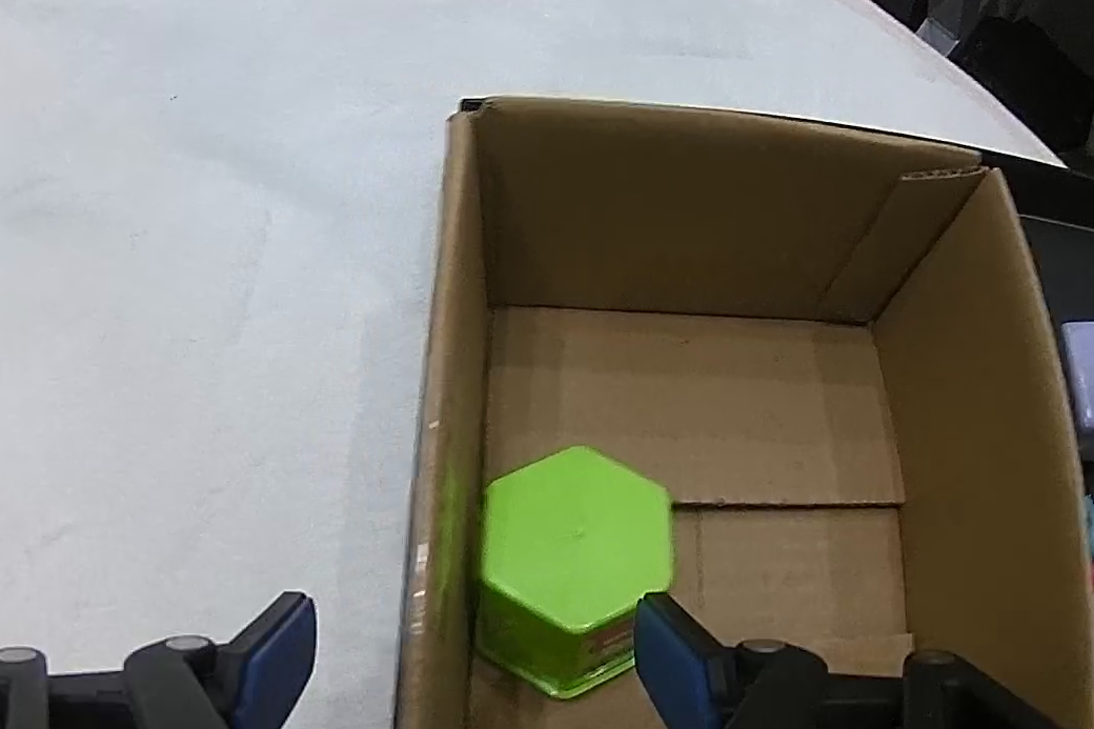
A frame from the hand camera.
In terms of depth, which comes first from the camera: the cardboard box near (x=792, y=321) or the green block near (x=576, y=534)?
The green block

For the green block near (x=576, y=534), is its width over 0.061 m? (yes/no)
No

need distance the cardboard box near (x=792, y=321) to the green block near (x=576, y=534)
0.133 m

